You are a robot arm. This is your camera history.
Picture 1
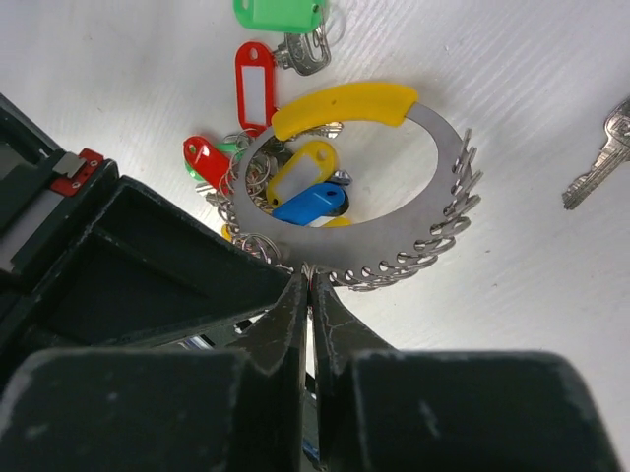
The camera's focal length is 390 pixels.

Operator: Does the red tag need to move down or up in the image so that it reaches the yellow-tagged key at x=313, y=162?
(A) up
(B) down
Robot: B
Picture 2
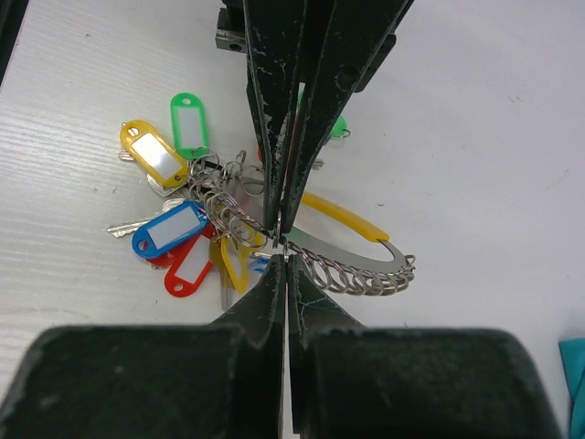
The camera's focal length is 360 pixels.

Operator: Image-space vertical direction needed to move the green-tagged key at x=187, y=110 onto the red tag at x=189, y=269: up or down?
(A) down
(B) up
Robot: A
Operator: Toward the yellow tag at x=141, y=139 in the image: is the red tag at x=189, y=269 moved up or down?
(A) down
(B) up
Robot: B
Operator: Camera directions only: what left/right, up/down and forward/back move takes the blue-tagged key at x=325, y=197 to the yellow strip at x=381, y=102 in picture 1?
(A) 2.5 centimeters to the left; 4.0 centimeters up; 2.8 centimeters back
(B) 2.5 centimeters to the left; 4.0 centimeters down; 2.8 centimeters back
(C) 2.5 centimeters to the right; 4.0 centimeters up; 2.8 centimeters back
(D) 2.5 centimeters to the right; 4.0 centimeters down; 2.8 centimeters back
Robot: C
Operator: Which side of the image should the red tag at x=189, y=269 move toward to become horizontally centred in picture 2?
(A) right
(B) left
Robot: A
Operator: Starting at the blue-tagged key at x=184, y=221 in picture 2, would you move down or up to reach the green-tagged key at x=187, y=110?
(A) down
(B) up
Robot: B
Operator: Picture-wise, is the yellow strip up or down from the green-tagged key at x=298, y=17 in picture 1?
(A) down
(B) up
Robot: A
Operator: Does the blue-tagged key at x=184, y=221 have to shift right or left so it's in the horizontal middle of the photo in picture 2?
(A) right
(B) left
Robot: A
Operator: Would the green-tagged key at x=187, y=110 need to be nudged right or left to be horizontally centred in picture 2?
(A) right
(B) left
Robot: A
